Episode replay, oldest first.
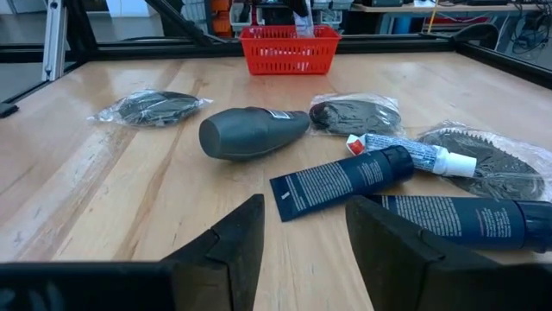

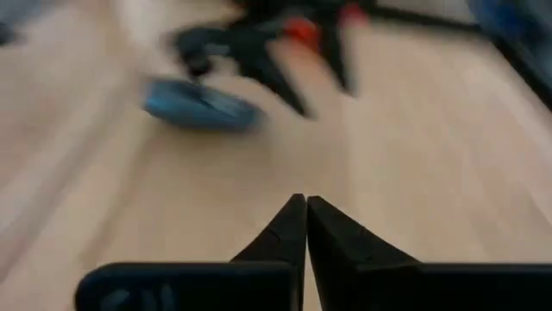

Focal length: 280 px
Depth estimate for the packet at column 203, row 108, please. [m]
0.257 meters
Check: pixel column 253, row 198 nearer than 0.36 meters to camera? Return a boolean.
true
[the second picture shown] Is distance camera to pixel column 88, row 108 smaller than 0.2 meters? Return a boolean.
false
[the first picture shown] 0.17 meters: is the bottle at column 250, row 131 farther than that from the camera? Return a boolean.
true
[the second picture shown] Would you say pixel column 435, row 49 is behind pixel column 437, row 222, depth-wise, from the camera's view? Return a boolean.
true
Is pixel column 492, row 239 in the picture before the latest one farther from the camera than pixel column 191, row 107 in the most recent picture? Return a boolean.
false
